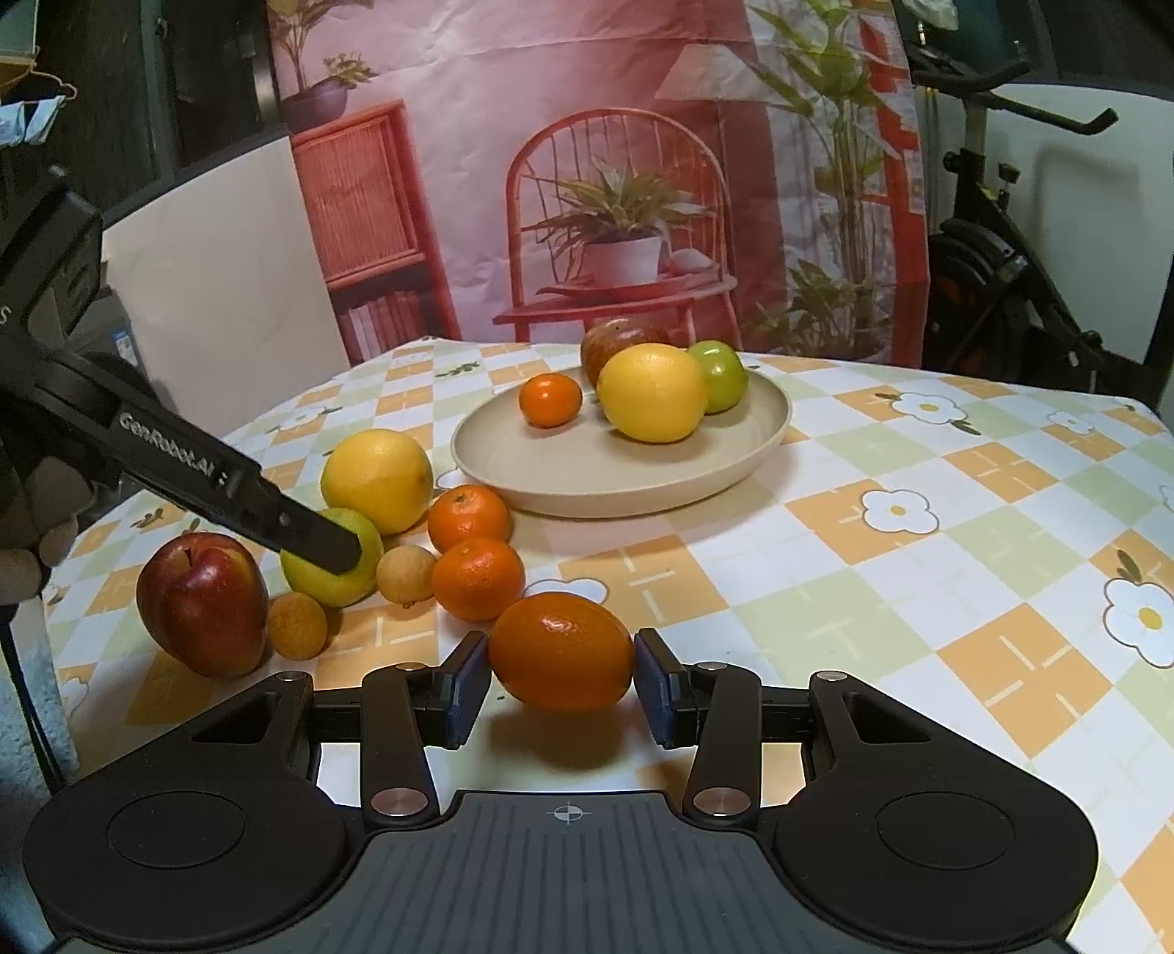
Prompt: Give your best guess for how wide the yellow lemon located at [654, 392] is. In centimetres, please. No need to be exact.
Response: 6 centimetres

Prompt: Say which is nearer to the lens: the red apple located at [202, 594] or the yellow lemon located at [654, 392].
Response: the red apple

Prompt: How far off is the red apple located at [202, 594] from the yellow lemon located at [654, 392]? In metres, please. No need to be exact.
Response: 0.24 metres

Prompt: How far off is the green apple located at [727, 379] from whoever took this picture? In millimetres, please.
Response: 307 millimetres

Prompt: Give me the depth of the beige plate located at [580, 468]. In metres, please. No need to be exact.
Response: 0.31 metres

